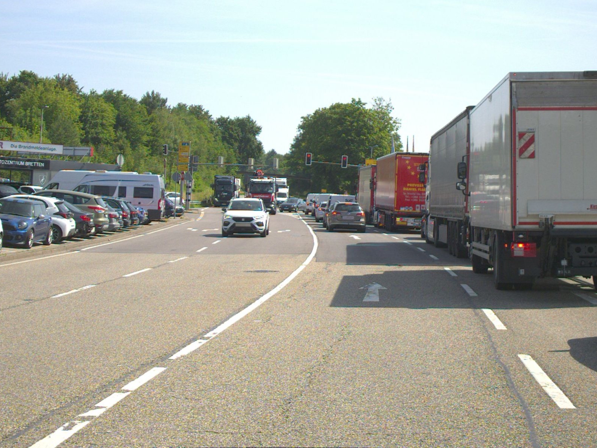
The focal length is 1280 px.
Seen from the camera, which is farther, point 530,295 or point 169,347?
point 530,295

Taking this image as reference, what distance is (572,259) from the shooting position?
75.6 feet

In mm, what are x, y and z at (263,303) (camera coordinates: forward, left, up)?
(19613, 540, -1216)

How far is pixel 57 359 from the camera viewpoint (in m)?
12.5

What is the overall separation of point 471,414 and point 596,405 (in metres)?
1.13

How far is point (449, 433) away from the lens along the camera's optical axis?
8.78 m

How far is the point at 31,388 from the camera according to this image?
1041 cm

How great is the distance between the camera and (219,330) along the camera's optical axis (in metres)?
15.6

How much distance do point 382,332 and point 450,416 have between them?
6.13 m

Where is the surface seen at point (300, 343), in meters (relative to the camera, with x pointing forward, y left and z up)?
(14.11, -0.02, -1.31)

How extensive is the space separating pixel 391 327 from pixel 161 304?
4.81 meters

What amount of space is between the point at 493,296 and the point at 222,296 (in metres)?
4.57

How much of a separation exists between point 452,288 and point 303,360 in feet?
37.4

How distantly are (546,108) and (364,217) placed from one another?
40.7 m

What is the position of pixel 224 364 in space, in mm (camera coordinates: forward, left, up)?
(12194, 711, -1332)

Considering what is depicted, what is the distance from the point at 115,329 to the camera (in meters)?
15.5

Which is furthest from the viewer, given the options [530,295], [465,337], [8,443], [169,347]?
[530,295]

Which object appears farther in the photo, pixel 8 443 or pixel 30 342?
pixel 30 342

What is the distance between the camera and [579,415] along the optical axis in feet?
31.2

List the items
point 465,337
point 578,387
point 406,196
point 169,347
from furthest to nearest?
point 406,196, point 465,337, point 169,347, point 578,387

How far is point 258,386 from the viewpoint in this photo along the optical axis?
35.3ft

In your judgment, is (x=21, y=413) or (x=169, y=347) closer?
(x=21, y=413)

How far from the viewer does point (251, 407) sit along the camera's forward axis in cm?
960
